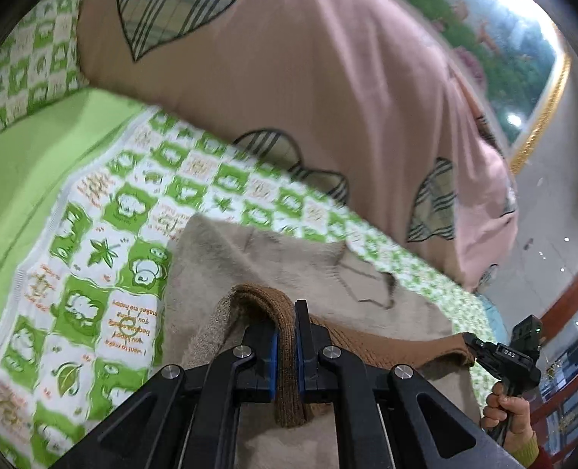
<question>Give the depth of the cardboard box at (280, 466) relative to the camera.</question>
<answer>not in the image</answer>
<question>What's the distance from my viewpoint to the green-and-white checked bedsheet at (113, 234)?</question>
<answer>~14.6 cm</answer>
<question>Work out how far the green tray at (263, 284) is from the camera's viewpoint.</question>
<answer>not found</answer>
